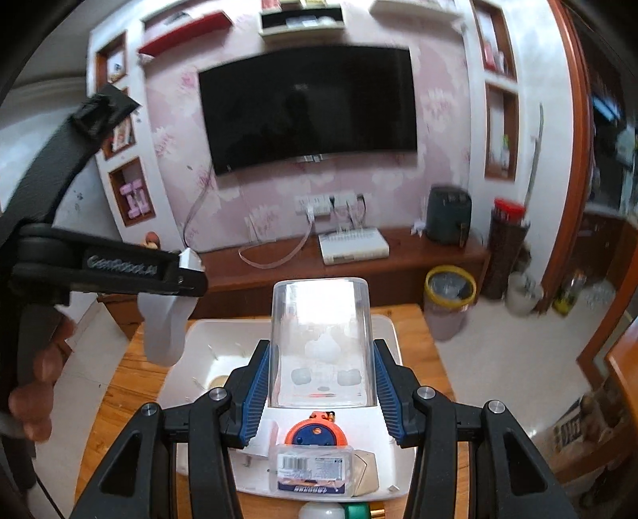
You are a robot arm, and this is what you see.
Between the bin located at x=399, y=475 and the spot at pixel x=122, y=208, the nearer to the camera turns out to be the bin located at x=399, y=475.
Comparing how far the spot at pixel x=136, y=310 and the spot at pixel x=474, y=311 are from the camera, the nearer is the spot at pixel x=136, y=310.
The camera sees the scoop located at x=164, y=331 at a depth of 5 in.
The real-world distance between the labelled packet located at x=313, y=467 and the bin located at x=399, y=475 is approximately 4 in.
